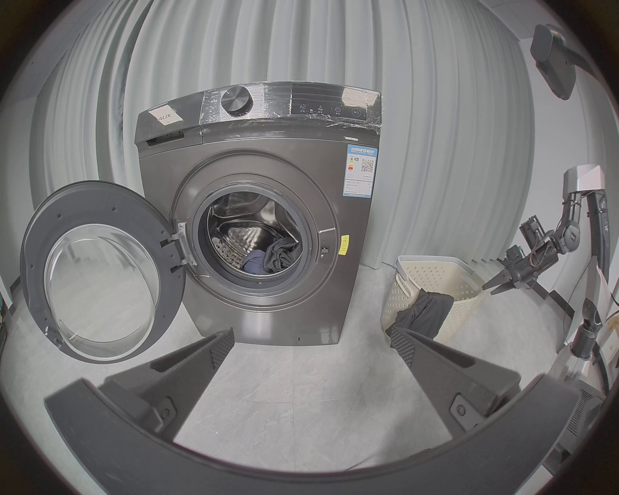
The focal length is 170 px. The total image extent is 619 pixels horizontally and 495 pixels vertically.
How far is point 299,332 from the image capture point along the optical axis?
0.588m

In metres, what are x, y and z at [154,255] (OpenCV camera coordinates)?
(-0.381, 0.021, 0.323)

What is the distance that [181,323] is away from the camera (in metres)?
0.662

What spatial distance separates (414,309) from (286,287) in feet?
1.348

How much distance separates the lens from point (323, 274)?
468 millimetres

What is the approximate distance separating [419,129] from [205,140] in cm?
110.6

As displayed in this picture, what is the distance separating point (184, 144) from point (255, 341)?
2.293ft

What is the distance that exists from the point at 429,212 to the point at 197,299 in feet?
4.581

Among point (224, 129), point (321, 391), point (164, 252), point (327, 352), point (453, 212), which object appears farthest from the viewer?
point (453, 212)

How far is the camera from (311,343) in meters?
0.628

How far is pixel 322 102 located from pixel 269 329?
68.5 centimetres

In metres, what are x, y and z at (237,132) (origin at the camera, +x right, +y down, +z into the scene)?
(-0.148, -0.235, 0.289)

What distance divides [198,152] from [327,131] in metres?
0.283

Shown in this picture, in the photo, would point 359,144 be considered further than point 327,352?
No

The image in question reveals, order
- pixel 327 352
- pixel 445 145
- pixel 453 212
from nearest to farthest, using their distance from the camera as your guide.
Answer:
pixel 327 352 < pixel 445 145 < pixel 453 212

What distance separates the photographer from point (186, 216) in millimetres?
380

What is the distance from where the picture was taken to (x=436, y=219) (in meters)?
1.010

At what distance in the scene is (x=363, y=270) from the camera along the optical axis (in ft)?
3.851

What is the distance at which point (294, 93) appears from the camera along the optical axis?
26.0 cm

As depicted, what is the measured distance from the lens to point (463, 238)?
3.681 feet

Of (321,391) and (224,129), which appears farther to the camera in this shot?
(321,391)

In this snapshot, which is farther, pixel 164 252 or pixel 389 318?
pixel 389 318

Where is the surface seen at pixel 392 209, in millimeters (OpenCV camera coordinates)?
(521, -231, 965)
